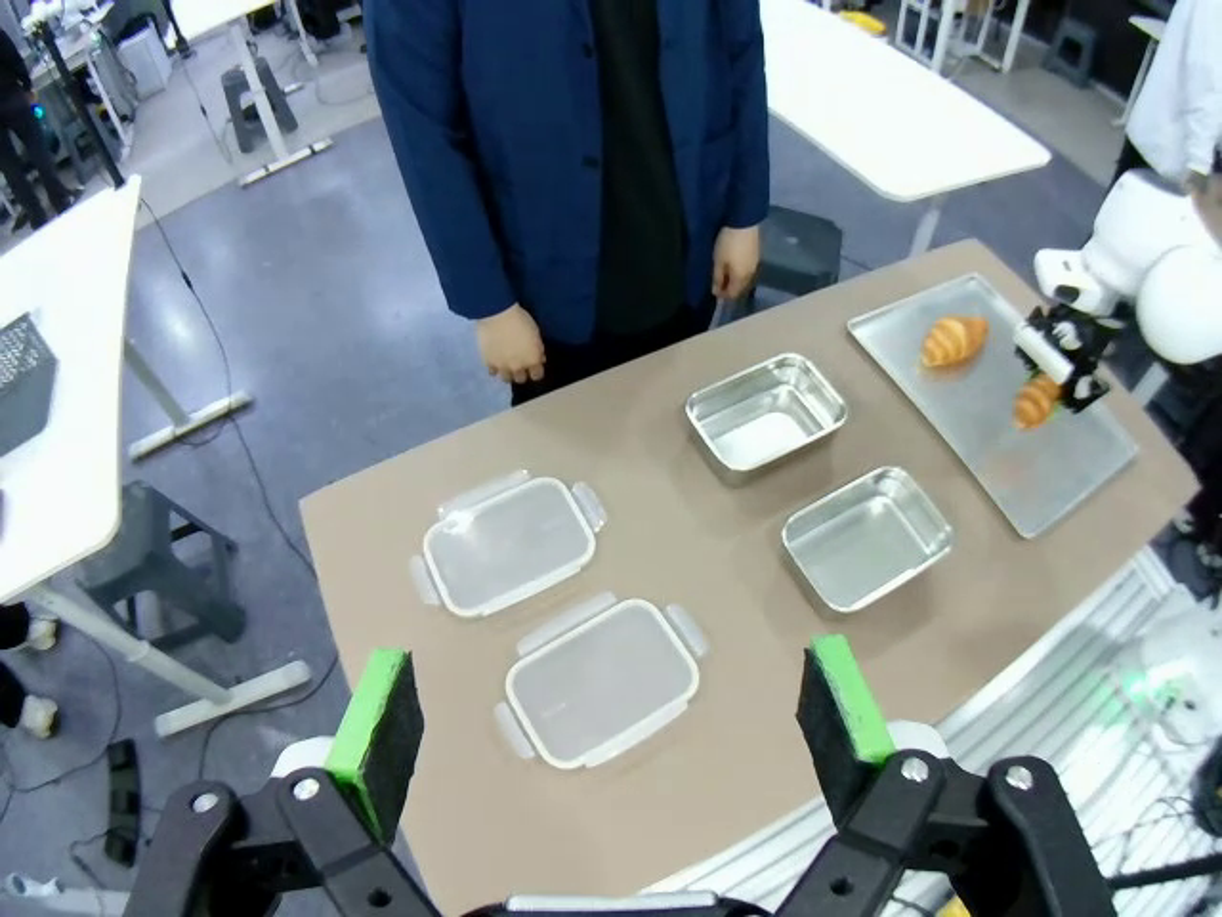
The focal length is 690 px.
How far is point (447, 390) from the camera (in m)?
2.07
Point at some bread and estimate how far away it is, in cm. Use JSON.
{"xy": [957, 335], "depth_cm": 90.0}
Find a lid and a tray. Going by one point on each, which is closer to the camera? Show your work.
Lid: pixel (613, 679), depth ≈ 71.3 cm
Tray: pixel (1037, 472), depth ≈ 82.6 cm
Comparison: 71.3 < 82.6
Closer to the camera: lid
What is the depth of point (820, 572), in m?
0.76
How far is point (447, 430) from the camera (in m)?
1.99
